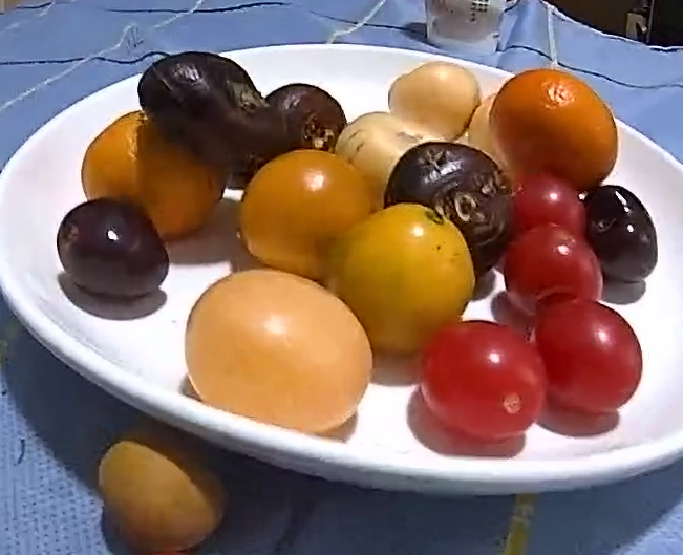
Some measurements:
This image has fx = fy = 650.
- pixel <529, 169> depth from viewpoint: 21.2 centimeters
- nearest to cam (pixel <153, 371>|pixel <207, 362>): pixel <207, 362>
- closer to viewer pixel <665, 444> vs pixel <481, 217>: pixel <665, 444>
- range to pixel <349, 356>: 13.3 centimeters
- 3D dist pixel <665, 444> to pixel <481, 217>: 8.5 centimeters
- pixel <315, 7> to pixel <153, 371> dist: 46.0 centimeters
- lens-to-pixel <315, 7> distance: 53.2 centimeters
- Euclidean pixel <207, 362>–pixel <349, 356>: 3.0 centimeters
